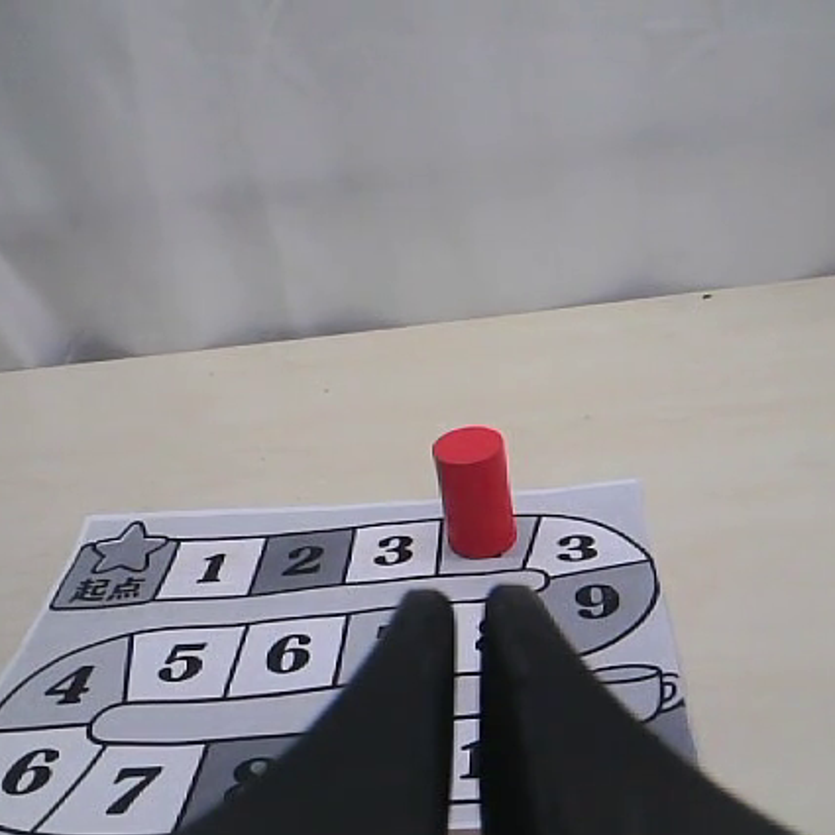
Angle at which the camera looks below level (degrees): 29
